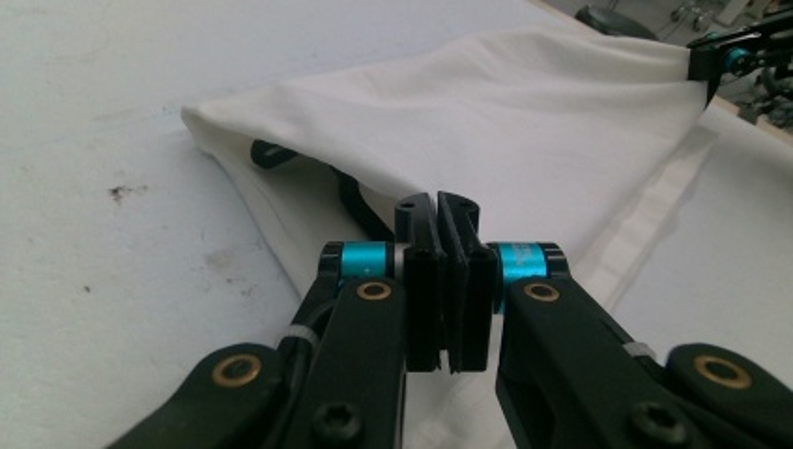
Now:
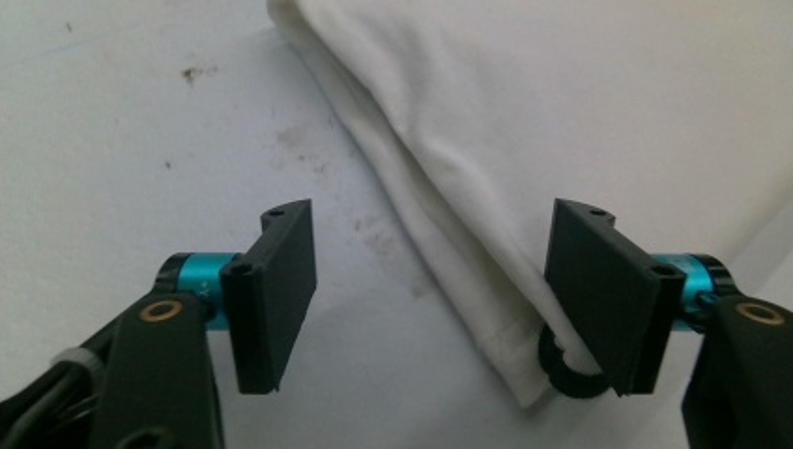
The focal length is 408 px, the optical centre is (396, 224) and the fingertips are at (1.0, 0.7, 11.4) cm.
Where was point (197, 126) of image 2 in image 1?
[122, 247]
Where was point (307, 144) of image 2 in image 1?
[235, 267]
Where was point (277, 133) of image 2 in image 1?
[206, 255]
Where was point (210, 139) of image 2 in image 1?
[136, 261]
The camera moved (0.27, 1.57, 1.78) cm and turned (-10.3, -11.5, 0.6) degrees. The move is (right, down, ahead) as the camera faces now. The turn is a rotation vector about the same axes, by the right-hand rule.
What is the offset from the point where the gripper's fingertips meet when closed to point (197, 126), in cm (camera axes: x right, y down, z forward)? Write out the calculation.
Same point in image 1: (122, 247)
Lens distortion: small
Corrected for the turn = (122, 247) rotated by (10.3, 11.5, -0.6) degrees = (227, 177)
Parallax in y = 177 - 126 = 51 px
Pixels from centre = 177 - 224 = -47 px
Depth = (focal length · move down - pixels from centre · move ahead) / parallax = (408 · 1.57 - (-47) · 1.78) / 51 = (640.56 - (-83.66)) / 51 = 724.22 / 51 = 14.2 cm
Right of the camera = (x - centre x) · depth / focal length = (197 - 396) · 14.2 / 408 = -6.9 cm
Down from the camera = (y - centre y) · depth / focal length = (126 - 224) · 14.2 / 408 = -3.4 cm
Offset = (right, down, depth) - fingertips = (-6.9, -3.4, 14.2) - (1.0, 0.7, 11.4) = (-7.9, -4.1, 2.8) cm
Between the fingers? no
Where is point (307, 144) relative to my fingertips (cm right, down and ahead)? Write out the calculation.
Same point in image 1: (235, 267)
Lens distortion: small
Corrected for the turn = (235, 267) rotated by (10.3, 11.5, -0.6) degrees = (324, 194)
Parallax in y = 194 - 144 = 50 px
Pixels from centre = 194 - 224 = -30 px
Depth = (focal length · move down - pixels from centre · move ahead) / parallax = (408 · 1.57 - (-30) · 1.78) / 50 = (640.56 - (-53.4)) / 50 = 693.96 / 50 = 13.9 cm
Right of the camera = (x - centre x) · depth / focal length = (307 - 396) · 13.9 / 408 = -3.0 cm
Down from the camera = (y - centre y) · depth / focal length = (144 - 224) · 13.9 / 408 = -2.7 cm
Offset = (right, down, depth) - fingertips = (-3.0, -2.7, 13.9) - (1.0, 0.7, 11.4) = (-4.0, -3.4, 2.5) cm
Between the fingers? no
